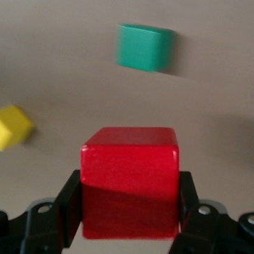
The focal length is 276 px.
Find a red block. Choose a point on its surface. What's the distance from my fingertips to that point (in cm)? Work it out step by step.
Where the fingertips would meet: pixel (134, 186), depth: about 16.4 cm
Red block: pixel (130, 177), depth: about 13.5 cm
Forward = object depth - fingertip depth = 13.5 - 16.4 = -2.9 cm
Right of the fingertips: about 0.0 cm
Down from the fingertips: about -1.5 cm
Total distance = sqrt(forward^2 + right^2 + down^2) = sqrt((-2.9)^2 + 0.0^2 + (-1.5)^2) = 3.3 cm
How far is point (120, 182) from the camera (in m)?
0.14
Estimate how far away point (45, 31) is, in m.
0.43
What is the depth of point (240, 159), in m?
0.35
